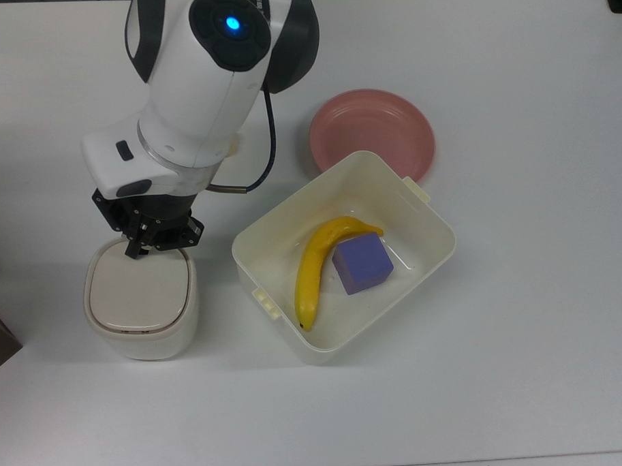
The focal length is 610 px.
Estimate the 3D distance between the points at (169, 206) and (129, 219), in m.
0.081
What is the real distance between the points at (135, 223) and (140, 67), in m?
0.196
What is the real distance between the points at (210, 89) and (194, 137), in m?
0.054
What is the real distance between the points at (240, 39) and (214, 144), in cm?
9.8
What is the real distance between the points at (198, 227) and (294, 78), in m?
0.202
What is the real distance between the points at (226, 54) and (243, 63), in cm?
1.5
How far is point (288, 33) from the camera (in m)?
0.552
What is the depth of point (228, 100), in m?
0.472
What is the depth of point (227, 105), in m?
0.476
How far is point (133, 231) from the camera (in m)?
0.676
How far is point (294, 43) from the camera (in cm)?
55.8
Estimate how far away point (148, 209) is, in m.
0.603
